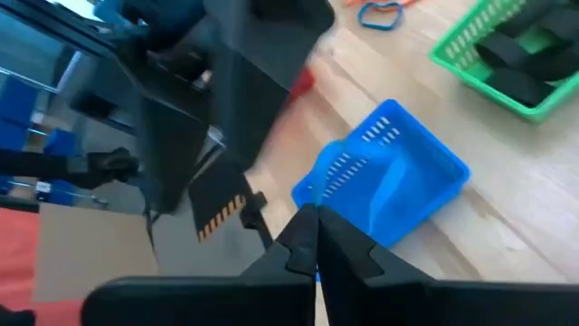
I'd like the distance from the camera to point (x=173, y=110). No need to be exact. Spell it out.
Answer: Fourteen centimetres
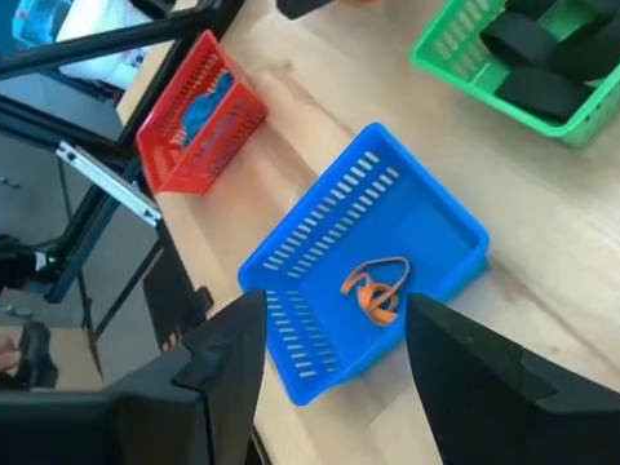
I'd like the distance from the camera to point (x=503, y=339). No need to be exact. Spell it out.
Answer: Eight centimetres
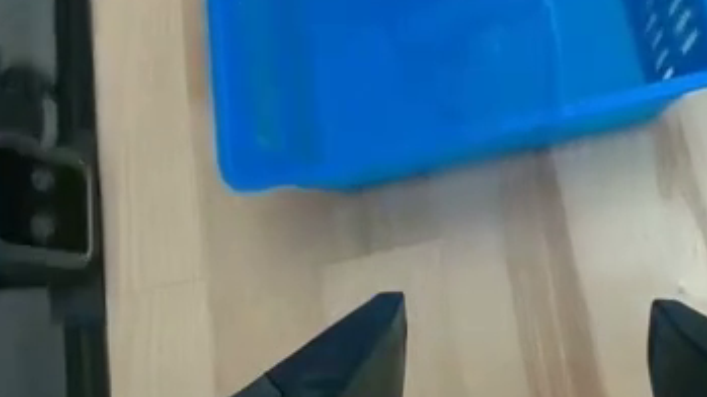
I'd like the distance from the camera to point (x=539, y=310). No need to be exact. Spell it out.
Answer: Twenty-two centimetres
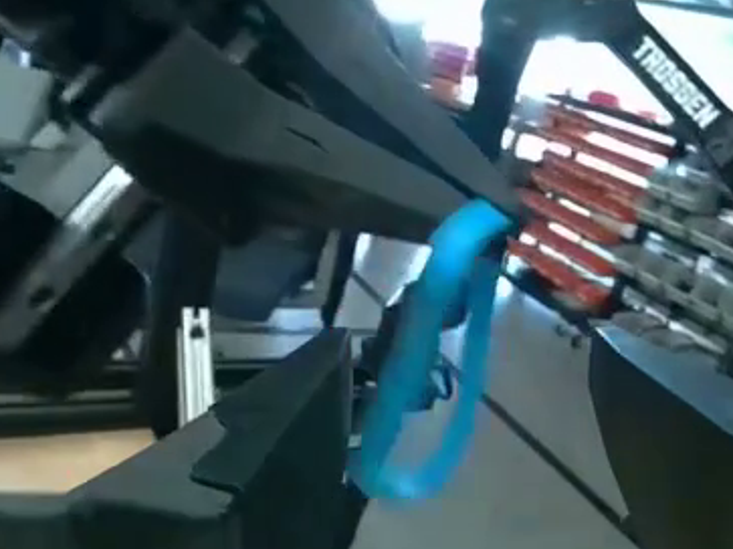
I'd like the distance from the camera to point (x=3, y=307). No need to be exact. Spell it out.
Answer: Fifteen centimetres
